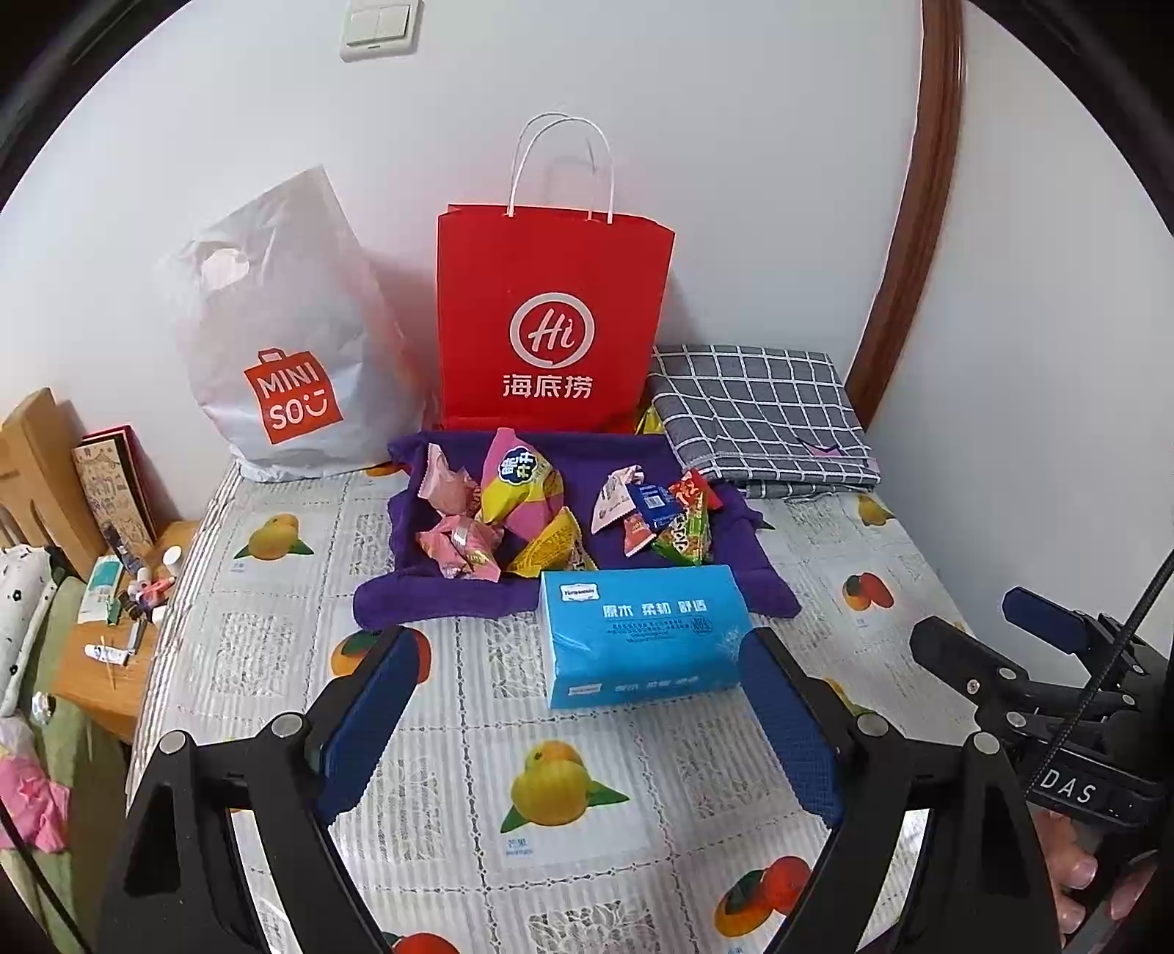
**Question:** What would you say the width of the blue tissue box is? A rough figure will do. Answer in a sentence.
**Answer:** The physical width of the blue tissue box comes out to 10 centimetres.

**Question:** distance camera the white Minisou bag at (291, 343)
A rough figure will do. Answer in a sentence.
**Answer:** The white Minisou bag at (291, 343) has a depth from the camera of 33 centimetres.

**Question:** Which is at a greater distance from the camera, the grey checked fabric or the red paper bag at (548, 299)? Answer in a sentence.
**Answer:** Looking at the grey checked fabric and the red paper bag at (548, 299), the one further back is the grey checked fabric.

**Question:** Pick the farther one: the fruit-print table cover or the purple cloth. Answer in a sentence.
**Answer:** Comparing how far the fruit-print table cover and the purple cloth are from the camera, the farther is the purple cloth.

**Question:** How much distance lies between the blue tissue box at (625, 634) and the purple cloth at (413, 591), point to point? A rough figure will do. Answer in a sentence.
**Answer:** Measured in 3D, the distance from the blue tissue box at (625, 634) to the purple cloth at (413, 591) is 16 centimetres.

